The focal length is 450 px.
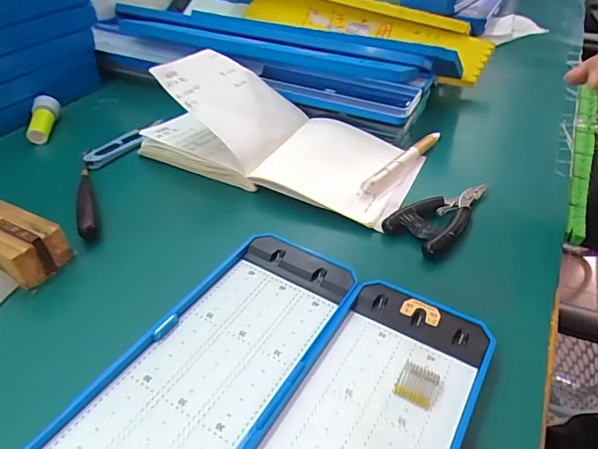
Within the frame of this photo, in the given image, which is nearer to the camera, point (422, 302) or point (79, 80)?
point (422, 302)

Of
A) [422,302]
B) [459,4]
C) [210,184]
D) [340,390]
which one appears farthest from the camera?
[459,4]

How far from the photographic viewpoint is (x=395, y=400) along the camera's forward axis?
0.782 ft

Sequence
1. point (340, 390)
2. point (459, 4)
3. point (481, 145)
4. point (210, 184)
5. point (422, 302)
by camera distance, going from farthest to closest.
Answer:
point (459, 4), point (481, 145), point (210, 184), point (422, 302), point (340, 390)

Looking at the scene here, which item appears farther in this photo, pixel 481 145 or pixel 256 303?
pixel 481 145

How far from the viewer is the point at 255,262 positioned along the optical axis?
320 mm

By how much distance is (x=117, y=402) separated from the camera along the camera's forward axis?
240 mm

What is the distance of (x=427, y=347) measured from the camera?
263mm

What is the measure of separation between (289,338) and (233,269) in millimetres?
71

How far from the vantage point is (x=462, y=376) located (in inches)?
9.74

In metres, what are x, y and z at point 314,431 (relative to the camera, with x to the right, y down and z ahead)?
(0.008, 0.105, 0.227)

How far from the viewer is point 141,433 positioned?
227mm

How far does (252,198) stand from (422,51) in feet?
0.833

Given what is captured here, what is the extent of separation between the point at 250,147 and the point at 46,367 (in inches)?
8.69

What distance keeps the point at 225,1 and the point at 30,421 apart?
70.1cm

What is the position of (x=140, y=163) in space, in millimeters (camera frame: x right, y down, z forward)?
(-154, -60, 442)

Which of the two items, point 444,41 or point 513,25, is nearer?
point 444,41

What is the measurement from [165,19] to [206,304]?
464mm

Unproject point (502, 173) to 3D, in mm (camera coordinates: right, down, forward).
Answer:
(234, -58, 503)

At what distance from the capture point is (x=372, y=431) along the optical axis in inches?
8.87

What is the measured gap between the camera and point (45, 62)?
19.14 inches

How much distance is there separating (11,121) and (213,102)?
0.787ft

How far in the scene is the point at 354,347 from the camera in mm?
265
